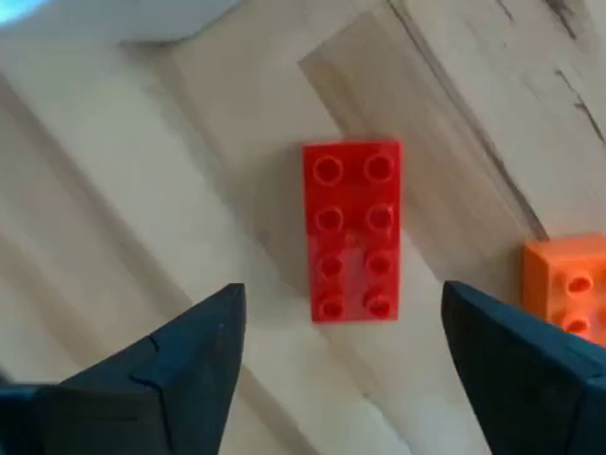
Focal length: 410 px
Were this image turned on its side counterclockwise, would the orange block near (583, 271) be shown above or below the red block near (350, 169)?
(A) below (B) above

B

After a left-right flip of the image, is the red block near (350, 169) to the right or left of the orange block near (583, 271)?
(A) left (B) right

B

